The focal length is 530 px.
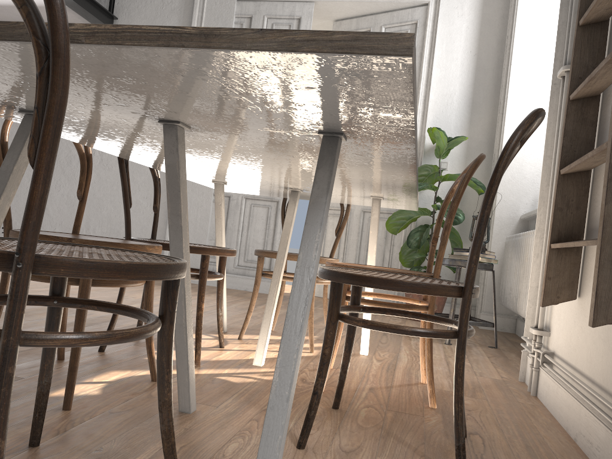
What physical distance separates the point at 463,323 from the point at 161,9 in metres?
5.14

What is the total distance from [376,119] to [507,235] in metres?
3.60

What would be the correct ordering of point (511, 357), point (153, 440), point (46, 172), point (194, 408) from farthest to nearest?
point (511, 357)
point (194, 408)
point (153, 440)
point (46, 172)

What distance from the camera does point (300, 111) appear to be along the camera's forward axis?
98 cm

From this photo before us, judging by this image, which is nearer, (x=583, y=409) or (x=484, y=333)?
(x=583, y=409)

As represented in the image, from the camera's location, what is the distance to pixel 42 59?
67 cm

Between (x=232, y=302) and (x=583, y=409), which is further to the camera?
(x=232, y=302)

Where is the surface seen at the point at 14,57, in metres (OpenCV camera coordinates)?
(-0.47, -0.28, 0.85)

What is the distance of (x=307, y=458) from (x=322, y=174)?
680mm

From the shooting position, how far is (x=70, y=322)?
2554 mm

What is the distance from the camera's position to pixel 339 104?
899 millimetres

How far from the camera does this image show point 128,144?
1.64 metres

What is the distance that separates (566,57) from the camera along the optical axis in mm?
2256

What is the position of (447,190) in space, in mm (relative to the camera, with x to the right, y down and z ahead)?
(1256, -389, 4711)

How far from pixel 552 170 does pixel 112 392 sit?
6.25 feet

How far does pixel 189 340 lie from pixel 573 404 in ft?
4.01

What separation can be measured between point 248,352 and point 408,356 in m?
0.85

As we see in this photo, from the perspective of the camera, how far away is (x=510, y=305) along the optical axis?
11.8ft

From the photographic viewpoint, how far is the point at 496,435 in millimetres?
1604

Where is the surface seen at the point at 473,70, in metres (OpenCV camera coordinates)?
(1.49, -1.46, 4.71)

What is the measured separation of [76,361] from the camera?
1.42 m

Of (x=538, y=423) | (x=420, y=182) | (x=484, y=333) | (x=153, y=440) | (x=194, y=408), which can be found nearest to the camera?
(x=153, y=440)

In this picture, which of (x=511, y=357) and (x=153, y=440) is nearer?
(x=153, y=440)
